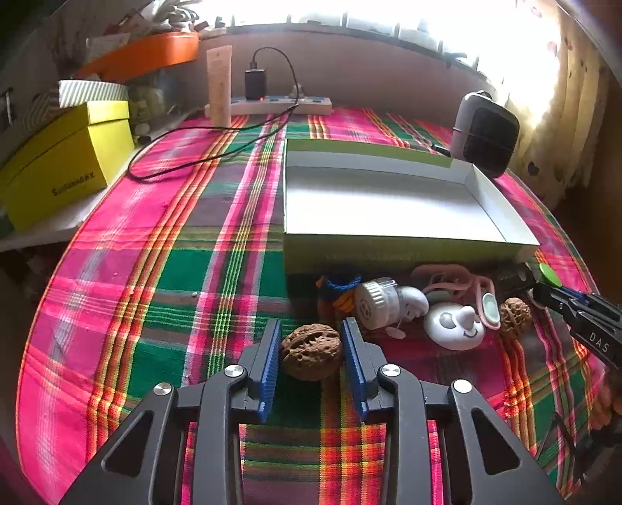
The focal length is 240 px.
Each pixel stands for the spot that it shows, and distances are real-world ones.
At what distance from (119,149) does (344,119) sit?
397mm

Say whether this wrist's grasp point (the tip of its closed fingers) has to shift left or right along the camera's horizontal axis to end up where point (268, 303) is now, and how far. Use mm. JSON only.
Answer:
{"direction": "left", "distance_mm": 26}

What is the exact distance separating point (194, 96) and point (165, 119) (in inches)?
5.41

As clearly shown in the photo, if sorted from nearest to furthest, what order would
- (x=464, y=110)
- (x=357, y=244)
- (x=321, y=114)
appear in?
1. (x=357, y=244)
2. (x=464, y=110)
3. (x=321, y=114)

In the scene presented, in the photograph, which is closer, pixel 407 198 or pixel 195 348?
pixel 195 348

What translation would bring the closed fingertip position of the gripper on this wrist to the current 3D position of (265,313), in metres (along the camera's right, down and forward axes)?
(-0.026, -0.005, 0.008)

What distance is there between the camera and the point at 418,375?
0.383 feet

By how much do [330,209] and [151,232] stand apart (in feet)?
0.521

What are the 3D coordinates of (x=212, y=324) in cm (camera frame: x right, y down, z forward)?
(-5.8, 3.6, 13.0)

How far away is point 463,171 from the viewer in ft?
0.820

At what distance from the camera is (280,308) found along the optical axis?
141mm

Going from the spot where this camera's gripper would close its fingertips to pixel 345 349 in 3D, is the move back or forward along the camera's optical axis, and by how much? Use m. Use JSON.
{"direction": "back", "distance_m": 0.030}

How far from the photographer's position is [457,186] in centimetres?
26.0

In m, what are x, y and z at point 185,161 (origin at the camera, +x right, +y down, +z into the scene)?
(-0.158, -0.129, 0.252)

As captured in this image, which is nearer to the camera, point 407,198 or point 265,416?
point 265,416

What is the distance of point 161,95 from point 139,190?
12.00 inches

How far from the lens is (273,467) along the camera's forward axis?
0.272 feet

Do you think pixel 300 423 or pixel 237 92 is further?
pixel 237 92

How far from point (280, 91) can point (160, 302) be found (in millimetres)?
572

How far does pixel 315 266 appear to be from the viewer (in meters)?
0.152

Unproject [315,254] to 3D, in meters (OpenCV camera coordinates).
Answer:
(0.003, -0.006, 0.145)

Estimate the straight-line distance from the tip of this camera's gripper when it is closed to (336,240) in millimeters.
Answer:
51

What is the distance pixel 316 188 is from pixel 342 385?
172 mm

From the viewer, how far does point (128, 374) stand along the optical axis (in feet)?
0.332

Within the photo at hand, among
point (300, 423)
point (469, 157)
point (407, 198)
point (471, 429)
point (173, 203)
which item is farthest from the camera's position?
point (469, 157)

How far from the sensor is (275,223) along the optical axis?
0.187 metres

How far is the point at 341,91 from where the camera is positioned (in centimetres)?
48.8
